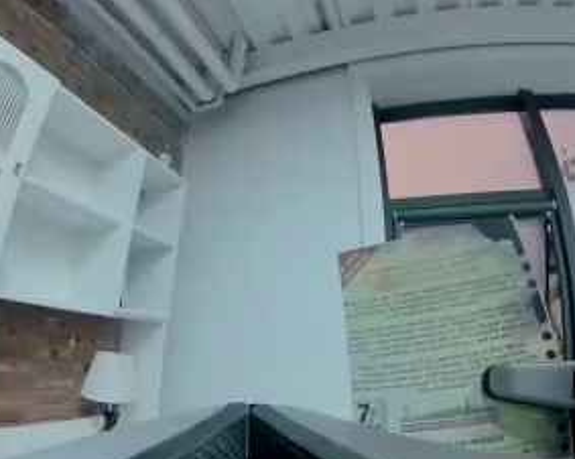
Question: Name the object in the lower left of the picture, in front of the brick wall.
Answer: It is a lamp with a white shade.

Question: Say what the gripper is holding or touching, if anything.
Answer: The gripper seems to be holding a printed sheet with holes along its edge, at the right of the picture.

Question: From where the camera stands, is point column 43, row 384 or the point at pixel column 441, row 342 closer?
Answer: The point at pixel column 441, row 342.

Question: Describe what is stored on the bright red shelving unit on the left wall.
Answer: The shelving unit on the left is white, not red, and its open shelves look mostly empty.

